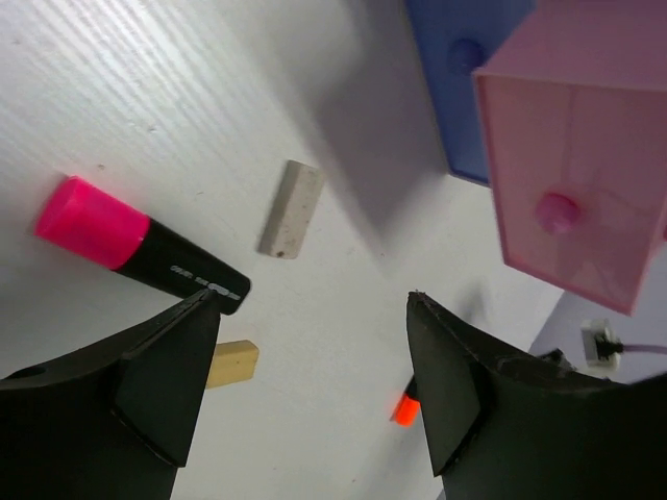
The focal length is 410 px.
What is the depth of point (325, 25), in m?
0.209
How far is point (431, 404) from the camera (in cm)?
11.3
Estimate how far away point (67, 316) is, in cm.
17.4
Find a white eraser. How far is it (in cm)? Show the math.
Location: (297, 197)
Opposite edges: (277, 256), (308, 166)
Size in pixels = sqrt((308 - 277)^2 + (256 - 166)^2) = 95 px
Actual size ≈ 5.3 cm
Depth = focal length * actual size / size in pixels = 410 * 5.3 / 95 = 22.9 cm
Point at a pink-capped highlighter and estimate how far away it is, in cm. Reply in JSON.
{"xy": [81, 219], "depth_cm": 15.0}
